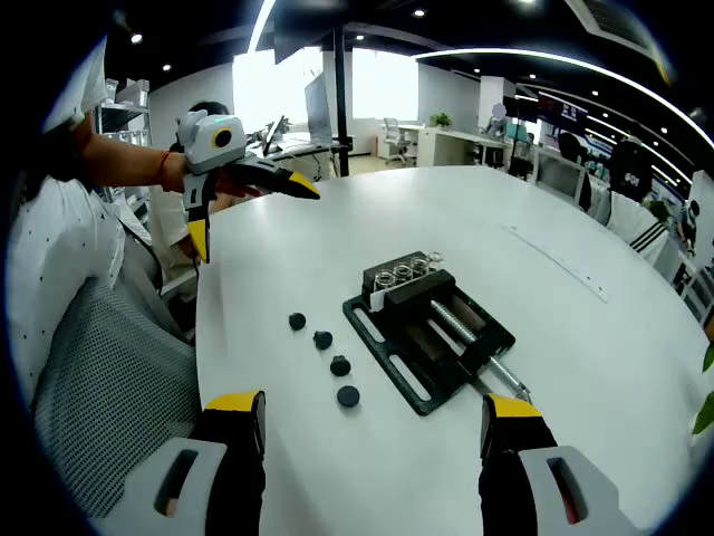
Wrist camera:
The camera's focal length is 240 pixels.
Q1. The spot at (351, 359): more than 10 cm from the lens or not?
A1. Yes.

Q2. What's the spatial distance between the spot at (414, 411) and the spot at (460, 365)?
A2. 5.5 cm.

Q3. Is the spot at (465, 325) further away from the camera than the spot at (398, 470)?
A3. Yes.

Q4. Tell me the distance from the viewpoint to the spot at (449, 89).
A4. 380.8 cm.

